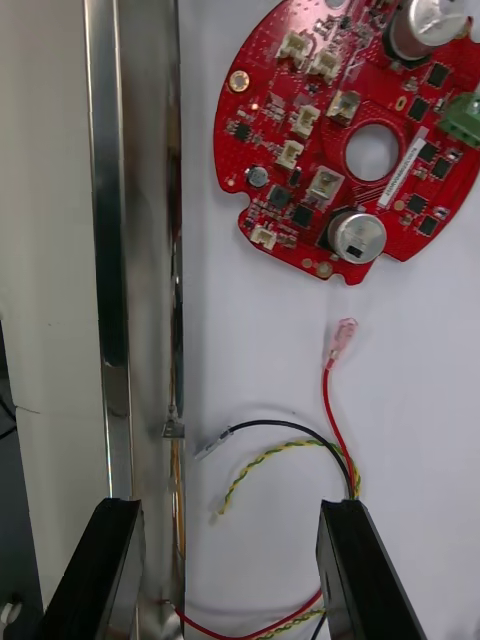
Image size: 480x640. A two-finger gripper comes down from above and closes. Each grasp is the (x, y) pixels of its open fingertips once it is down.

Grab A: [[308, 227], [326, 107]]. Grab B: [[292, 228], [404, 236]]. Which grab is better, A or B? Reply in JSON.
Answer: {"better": "B", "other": "finger_hits_object"}

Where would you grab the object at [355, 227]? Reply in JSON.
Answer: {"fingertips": [[321, 282], [378, 179]]}

